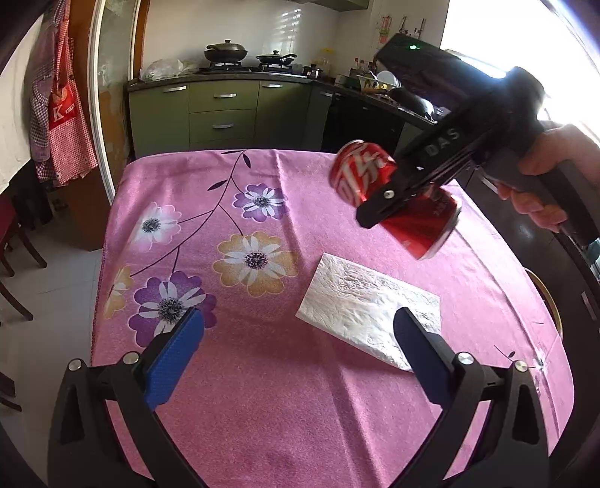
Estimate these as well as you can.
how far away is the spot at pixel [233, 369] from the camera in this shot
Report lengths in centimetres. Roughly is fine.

That's 13 centimetres.

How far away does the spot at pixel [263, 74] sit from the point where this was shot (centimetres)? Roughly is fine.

Looks like 120 centimetres.

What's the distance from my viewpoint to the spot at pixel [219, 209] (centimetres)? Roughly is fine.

Approximately 24 centimetres.

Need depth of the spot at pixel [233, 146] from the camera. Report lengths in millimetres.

About 1488 millimetres.

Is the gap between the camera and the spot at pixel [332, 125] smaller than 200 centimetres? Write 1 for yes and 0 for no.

1

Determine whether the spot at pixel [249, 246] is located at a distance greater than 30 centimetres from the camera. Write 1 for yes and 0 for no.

0

